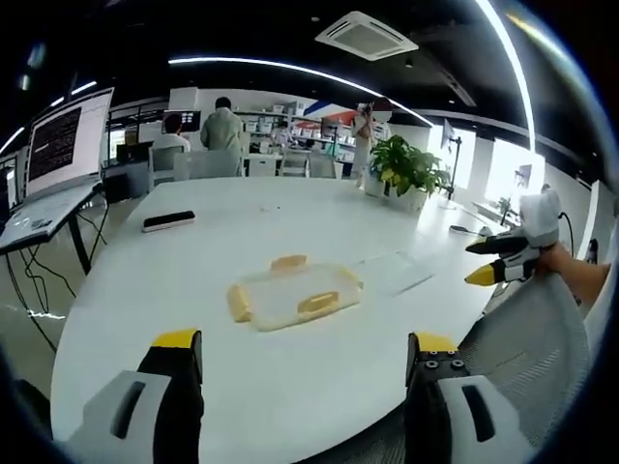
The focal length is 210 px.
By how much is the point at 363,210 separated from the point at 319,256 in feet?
1.369

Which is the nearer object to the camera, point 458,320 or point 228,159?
point 458,320

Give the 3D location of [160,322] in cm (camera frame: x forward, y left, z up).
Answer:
(19.6, 18.9, -10.6)

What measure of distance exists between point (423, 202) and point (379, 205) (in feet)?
0.671

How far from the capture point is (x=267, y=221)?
0.533 m

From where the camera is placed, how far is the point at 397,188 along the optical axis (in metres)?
0.800

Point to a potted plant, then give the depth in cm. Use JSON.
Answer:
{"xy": [408, 170], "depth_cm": 76.0}

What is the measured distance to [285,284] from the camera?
1.016 ft

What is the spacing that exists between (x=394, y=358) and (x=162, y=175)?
2.788 m

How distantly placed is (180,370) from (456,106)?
17.072 feet

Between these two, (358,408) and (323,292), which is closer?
(358,408)

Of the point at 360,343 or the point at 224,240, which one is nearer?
the point at 360,343

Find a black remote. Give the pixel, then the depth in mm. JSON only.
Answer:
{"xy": [168, 220], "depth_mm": 445}

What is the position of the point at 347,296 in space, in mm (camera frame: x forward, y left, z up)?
(297, -60, -85)

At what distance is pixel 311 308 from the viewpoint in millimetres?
248

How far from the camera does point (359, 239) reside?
1.640 feet

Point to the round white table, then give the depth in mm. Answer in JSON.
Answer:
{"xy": [193, 290], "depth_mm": 264}

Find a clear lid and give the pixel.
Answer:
[395,272]

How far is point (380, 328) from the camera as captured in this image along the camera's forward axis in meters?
0.243

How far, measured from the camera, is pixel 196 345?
0.086 metres

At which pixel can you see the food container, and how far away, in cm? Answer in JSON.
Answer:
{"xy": [293, 295], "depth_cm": 28.9}

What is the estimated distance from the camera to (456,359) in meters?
0.066
